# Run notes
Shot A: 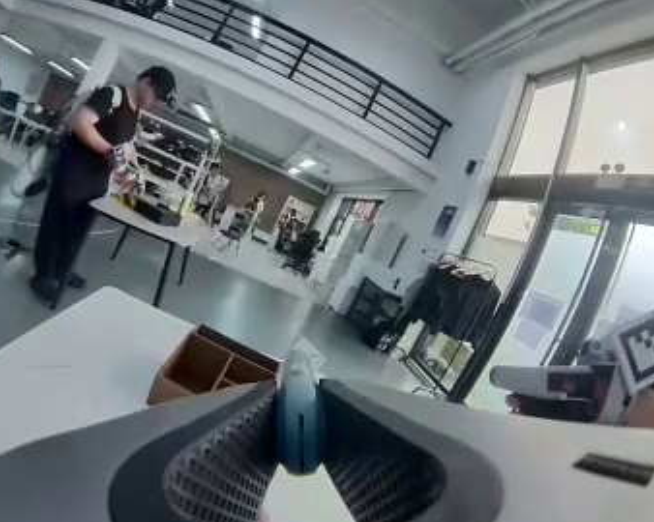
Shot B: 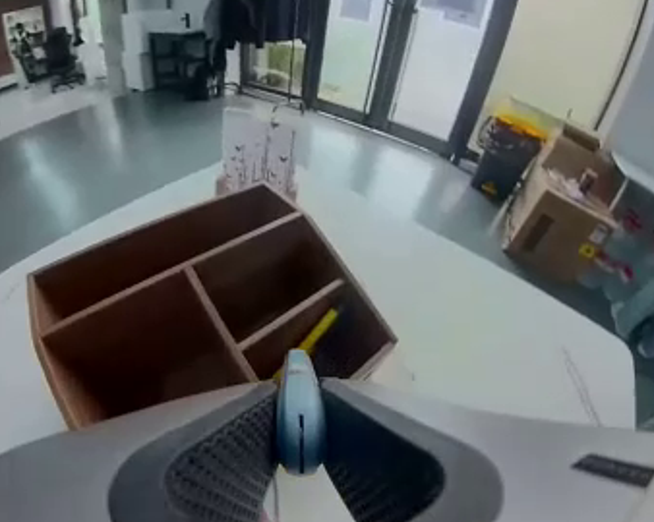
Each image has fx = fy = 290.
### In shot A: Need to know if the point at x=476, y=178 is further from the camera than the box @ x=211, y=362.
yes

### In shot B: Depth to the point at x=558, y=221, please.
1.41 m

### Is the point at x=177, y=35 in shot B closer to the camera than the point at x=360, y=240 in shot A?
yes

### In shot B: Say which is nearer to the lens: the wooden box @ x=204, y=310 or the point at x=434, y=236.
the wooden box @ x=204, y=310

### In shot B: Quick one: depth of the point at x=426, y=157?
2.44 m

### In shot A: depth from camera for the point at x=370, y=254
4.50 m

